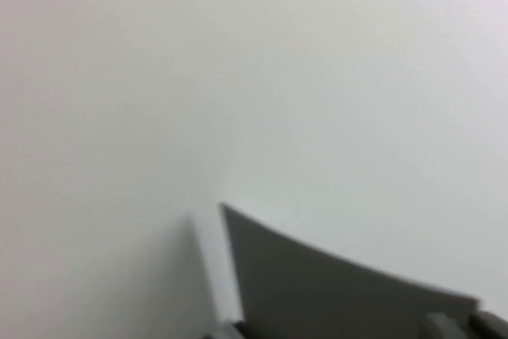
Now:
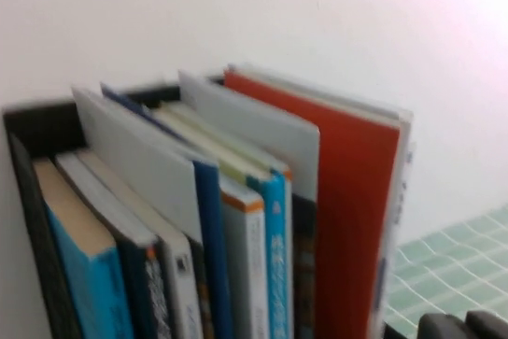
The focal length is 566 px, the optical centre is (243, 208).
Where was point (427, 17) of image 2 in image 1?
[463, 173]
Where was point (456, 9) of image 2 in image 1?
[501, 151]
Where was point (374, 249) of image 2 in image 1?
out of view
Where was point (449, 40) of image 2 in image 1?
[500, 185]
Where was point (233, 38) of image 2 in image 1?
[212, 289]
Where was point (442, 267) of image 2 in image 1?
out of view
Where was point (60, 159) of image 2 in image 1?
out of view
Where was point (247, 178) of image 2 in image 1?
out of view
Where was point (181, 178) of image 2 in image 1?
out of view
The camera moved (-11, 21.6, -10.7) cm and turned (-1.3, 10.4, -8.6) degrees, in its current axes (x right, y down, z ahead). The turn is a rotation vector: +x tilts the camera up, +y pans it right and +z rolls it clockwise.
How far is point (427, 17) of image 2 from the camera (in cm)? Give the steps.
Same point in image 1: (463, 173)
Lens distortion: small
Without the rotation = (463, 173) rotated by (1.3, -10.4, 8.6) degrees = (355, 186)
Shift in y = 186 − 17 = 169 px
Pixels from centre = 186 − 208 = -22 px
Depth = (focal length × move down − pixels from centre × move ahead) ÷ shift = (566 × 21.6 − (-22) × (-10.7)) ÷ 169 = (12225.6 − 235.4) ÷ 169 = 11990.2 ÷ 169 = 70.9 cm
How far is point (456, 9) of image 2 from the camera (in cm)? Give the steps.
Same point in image 1: (501, 151)
Lens distortion: small
Without the rotation = (501, 151) rotated by (1.3, -10.4, 8.6) degrees = (392, 171)
Shift in y = 171 − 9 = 162 px
Pixels from centre = 171 − 208 = -37 px
Depth = (focal length × move down − pixels from centre × move ahead) ÷ shift = (566 × 21.6 − (-37) × (-10.7)) ÷ 162 = (12225.6 − 395.9) ÷ 162 = 11829.7 ÷ 162 = 73.0 cm
